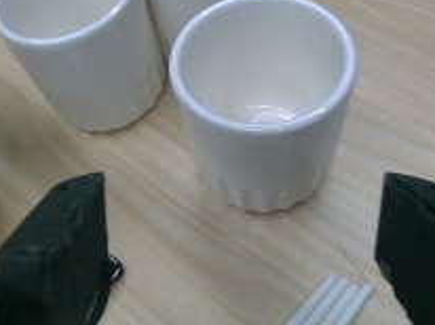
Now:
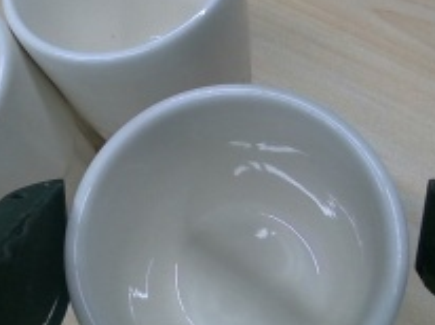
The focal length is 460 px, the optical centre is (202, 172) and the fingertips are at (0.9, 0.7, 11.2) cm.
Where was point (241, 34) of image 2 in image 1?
out of view
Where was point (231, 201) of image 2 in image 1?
[262, 83]
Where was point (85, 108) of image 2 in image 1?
[167, 27]
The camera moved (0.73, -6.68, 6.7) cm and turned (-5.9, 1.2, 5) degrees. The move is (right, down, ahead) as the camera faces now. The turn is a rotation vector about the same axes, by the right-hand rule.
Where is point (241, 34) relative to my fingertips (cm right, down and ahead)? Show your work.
Same point in image 1: out of view, so can't triangulate
Estimated depth ≈ 12.9 cm
Right of the camera = (x - centre x) × depth / focal length = (241 - 202) × 12.9 / 460 = 1.1 cm
Down from the camera = (y - centre y) × depth / focal length = (34 - 172) × 12.9 / 460 = -3.9 cm
Offset = (right, down, depth) - fingertips = (1.1, -3.9, 12.9) - (0.9, 0.7, 11.2) = (0.2, -4.6, 1.7) cm
If I closed now, would that point be between the fingertips? no
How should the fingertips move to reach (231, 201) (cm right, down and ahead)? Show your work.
Same point in image 1: (262, 83)
Lens distortion: small
Without the rotation = (262, 83) rotated by (5.9, -1.2, -5) degrees = (243, 28)
Parallax in y = 28 - 201 = -173 px
Pixels from centre = 28 - 172 = -144 px
Depth = (focal length × move down - pixels from centre × move ahead) / parallax = (460 × (-6.68) - (-144) × 6.7) / (-173) = (-3072.8 - (-964.8)) / (-173) = -2108 / (-173) = 12.2 cm
Right of the camera = (x - centre x) × depth / focal length = (231 - 202) × 12.2 / 460 = 0.8 cm
Down from the camera = (y - centre y) × depth / focal length = (201 - 172) × 12.2 / 460 = 0.8 cm
Offset = (right, down, depth) - fingertips = (0.8, 0.8, 12.2) - (0.9, 0.7, 11.2) = (-0.1, 0.1, 1.0) cm
If I closed now, would that point be between the fingertips? maybe
